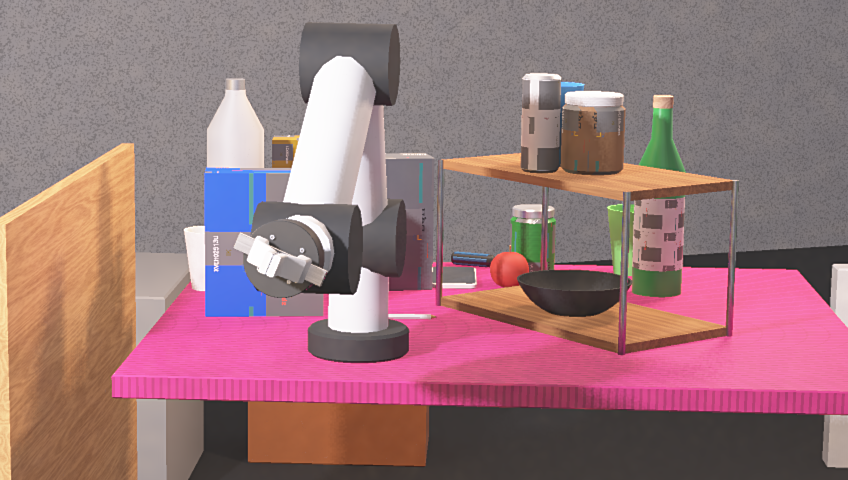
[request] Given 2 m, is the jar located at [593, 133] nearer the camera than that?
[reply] No.
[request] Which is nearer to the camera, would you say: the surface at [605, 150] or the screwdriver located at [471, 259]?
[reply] The surface at [605, 150] is nearer the lens.
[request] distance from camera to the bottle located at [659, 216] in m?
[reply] Somewhere near 2.85 m.
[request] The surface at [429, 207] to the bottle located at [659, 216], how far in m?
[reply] Estimated: 0.35 m.
